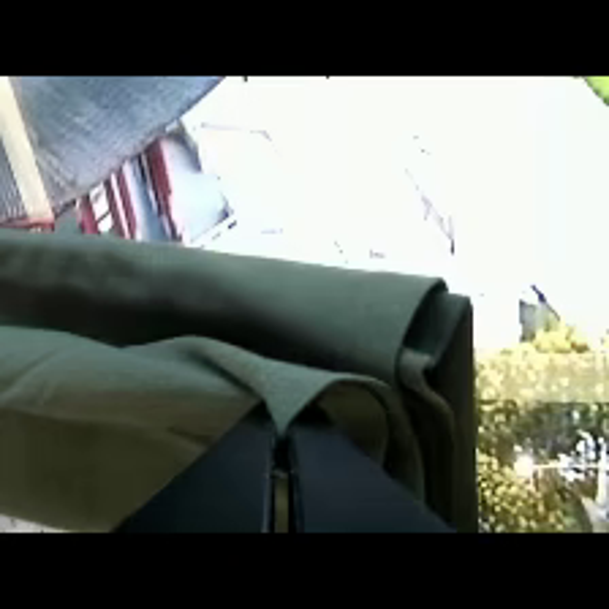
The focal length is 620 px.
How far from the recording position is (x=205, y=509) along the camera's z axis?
0.339 feet

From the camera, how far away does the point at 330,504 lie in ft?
0.348

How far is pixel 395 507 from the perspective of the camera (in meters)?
0.104

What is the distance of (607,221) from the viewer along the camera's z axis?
0.566 feet
